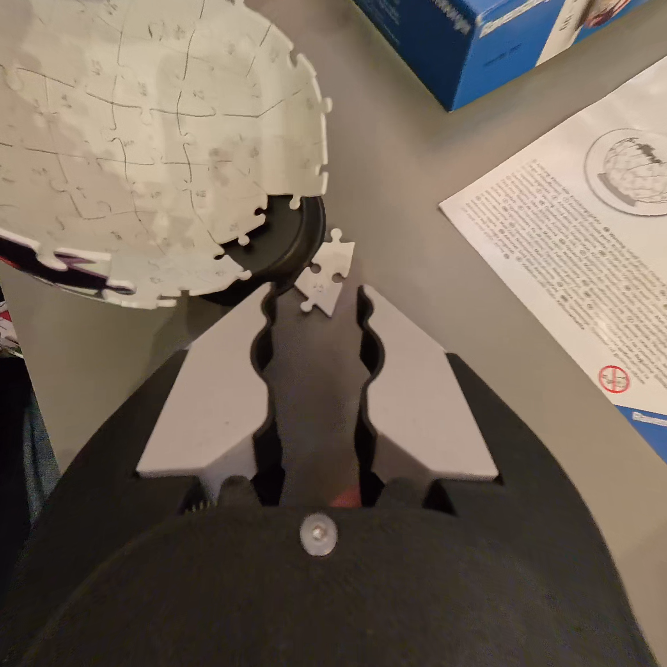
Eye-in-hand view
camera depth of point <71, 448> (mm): 156
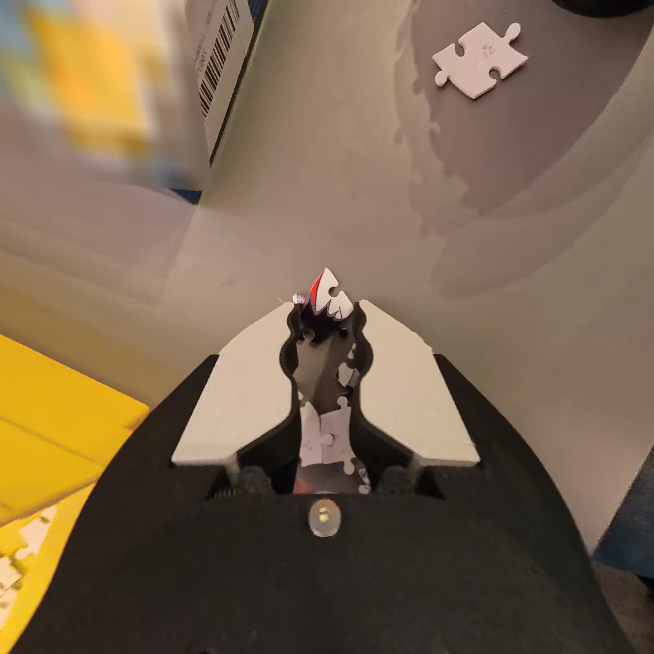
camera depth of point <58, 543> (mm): 105
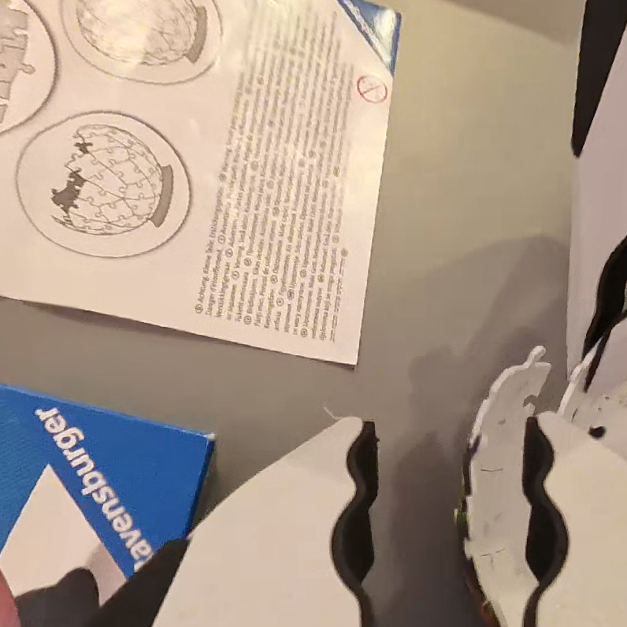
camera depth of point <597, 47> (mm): 171
